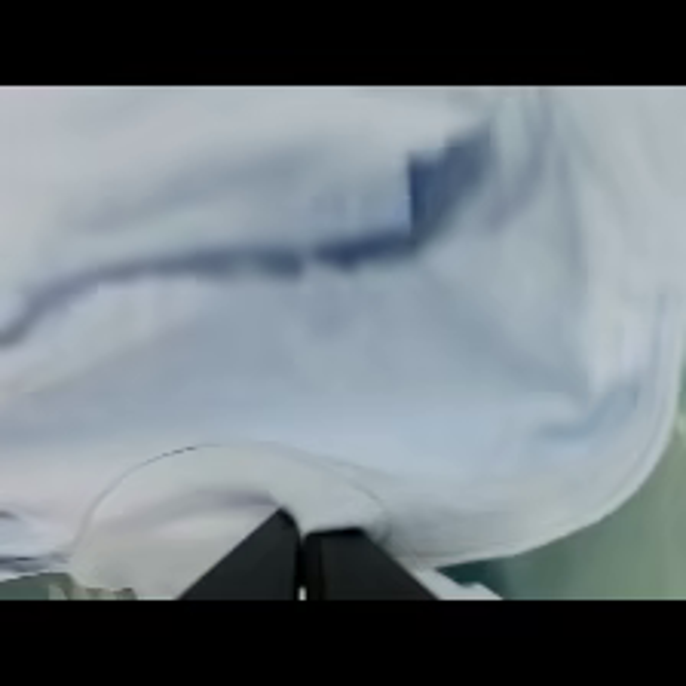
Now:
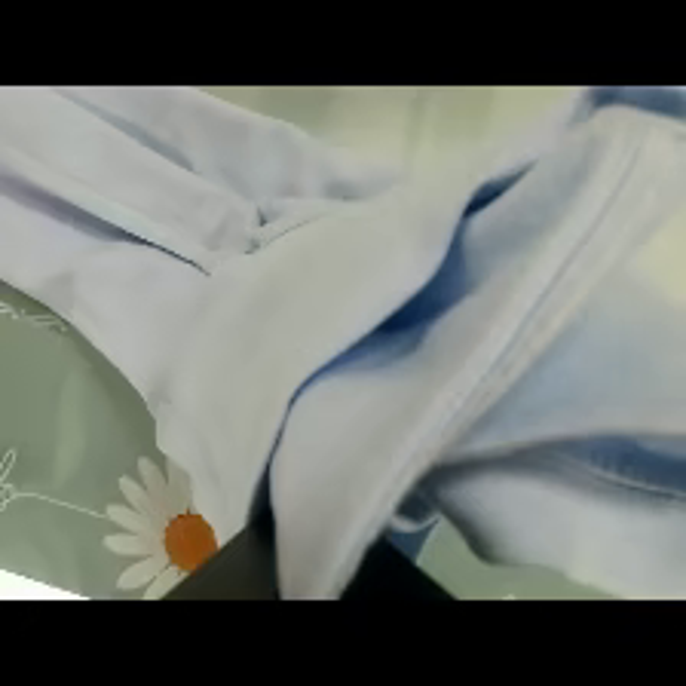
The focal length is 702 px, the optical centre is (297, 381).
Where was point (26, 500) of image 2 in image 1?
out of view
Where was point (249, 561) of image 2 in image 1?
on the gripper
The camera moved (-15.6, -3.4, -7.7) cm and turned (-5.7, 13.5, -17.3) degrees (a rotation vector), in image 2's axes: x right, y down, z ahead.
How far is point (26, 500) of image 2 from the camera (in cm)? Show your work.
Match in image 1: out of view, so can't triangulate
Depth ~ 46.2 cm
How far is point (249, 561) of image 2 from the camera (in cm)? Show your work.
Match in image 1: it moves with the camera, so can't triangulate
Depth ~ 14.8 cm
